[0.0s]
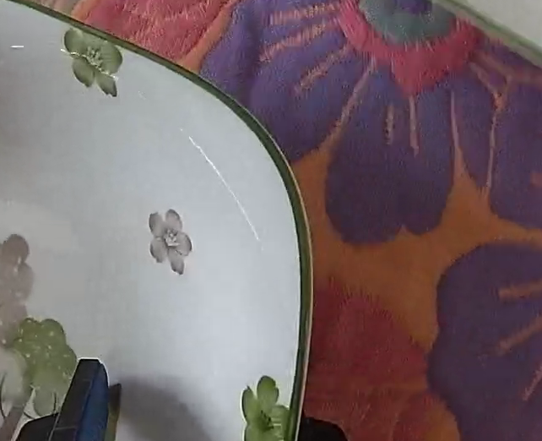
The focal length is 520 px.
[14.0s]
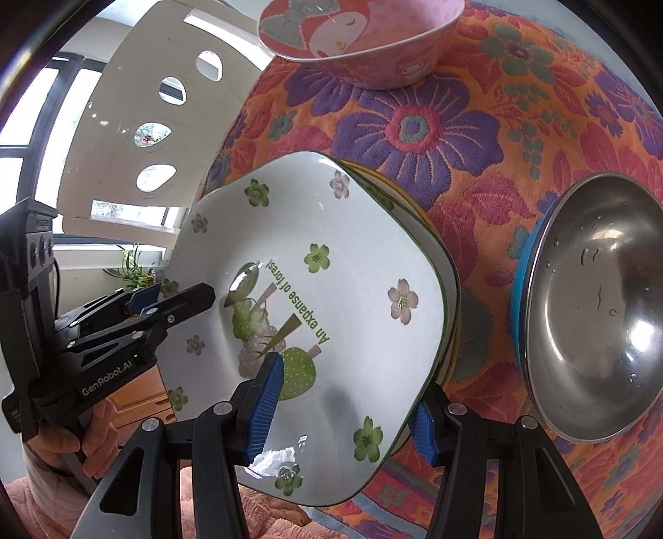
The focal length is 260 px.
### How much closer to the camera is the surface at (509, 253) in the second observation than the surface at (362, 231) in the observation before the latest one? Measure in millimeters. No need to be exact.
33 millimeters.

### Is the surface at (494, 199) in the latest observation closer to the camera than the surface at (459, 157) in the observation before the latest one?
Yes.

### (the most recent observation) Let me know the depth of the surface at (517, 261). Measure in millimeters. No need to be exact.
107 millimeters.

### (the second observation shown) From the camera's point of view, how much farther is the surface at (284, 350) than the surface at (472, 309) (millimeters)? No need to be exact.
20 millimeters.

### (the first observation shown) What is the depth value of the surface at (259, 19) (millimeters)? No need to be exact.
157 millimeters.

